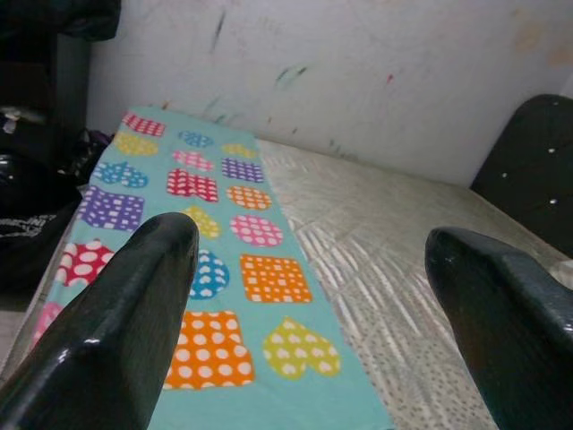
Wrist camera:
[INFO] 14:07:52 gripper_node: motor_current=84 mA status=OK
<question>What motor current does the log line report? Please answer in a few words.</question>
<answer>84 mA</answer>
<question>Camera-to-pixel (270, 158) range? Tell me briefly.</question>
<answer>Approximately 137 centimetres.</answer>
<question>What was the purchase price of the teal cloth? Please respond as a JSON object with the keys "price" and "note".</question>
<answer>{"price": null, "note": "The purchase price cannot be determined from the photo."}</answer>
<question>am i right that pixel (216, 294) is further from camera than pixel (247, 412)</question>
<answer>Yes.</answer>
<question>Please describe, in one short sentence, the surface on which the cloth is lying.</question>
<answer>The cloth is lying on a pale, speckled surface beside a whitish wall.</answer>
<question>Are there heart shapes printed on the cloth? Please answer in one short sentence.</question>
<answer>Yes, there are heart shapes printed on the cloth.</answer>
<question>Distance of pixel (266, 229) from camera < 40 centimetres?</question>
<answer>No.</answer>
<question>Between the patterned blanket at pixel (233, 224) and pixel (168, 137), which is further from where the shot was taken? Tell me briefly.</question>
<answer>That's pixel (168, 137).</answer>
